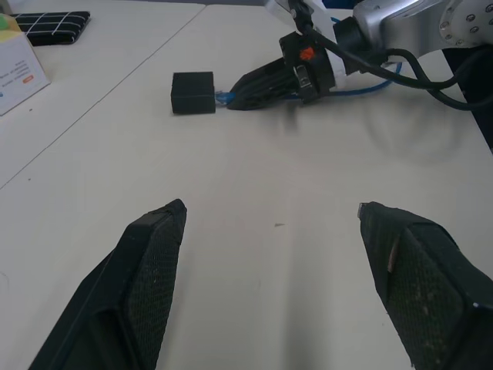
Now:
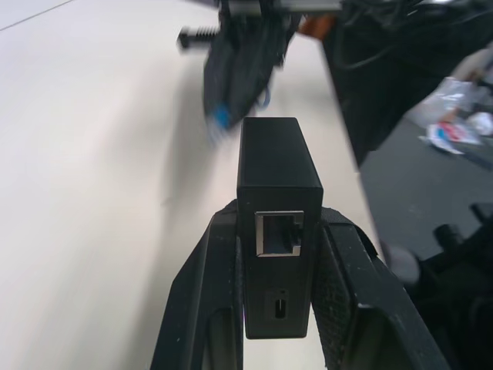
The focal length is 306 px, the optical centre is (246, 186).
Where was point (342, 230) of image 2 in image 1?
on the gripper
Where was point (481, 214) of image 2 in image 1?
out of view
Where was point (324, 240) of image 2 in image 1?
on the gripper
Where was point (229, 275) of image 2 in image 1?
on the gripper
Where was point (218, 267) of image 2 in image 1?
on the gripper
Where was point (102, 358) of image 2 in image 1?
out of view
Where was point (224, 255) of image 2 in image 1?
on the gripper
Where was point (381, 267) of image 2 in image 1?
on the gripper
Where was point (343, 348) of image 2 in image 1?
on the gripper
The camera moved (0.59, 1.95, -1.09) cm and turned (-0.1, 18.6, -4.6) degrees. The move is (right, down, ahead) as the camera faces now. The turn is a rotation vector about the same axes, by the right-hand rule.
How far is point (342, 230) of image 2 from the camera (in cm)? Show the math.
Match in image 1: it moves with the camera, so can't triangulate
Estimated depth ~ 7.4 cm
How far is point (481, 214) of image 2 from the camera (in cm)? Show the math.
Match in image 1: out of view, so can't triangulate
Estimated depth ~ 58.6 cm
